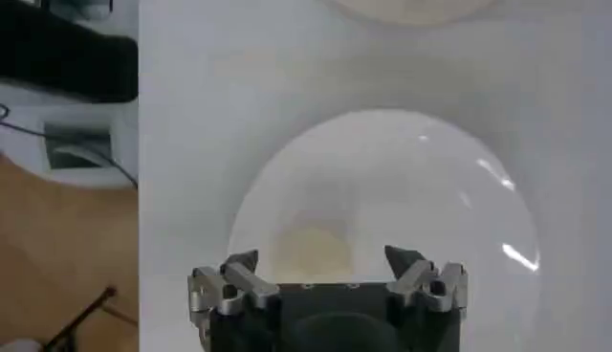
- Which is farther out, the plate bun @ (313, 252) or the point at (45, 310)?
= point at (45, 310)
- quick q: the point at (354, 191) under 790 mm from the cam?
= yes
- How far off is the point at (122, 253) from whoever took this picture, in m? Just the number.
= 1.068
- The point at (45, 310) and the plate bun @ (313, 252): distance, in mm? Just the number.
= 1229
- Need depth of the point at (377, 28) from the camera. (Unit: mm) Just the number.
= 332
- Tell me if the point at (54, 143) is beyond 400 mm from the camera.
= yes
